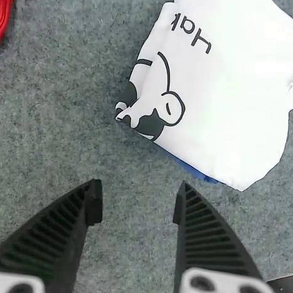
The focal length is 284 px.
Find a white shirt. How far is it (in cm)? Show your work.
Location: (228, 98)
Edge pixels: (145, 41), (289, 116)
Apparent size = √((289 − 145)² + (116 − 41)²) = 162 px
Physical size ≈ 14.0 cm
Depth = focal length × physical size / apparent size = 284 × 14.0 / 162 = 24.5 cm
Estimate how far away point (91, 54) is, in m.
0.255
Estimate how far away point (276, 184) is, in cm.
31.1
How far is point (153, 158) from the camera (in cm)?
27.9
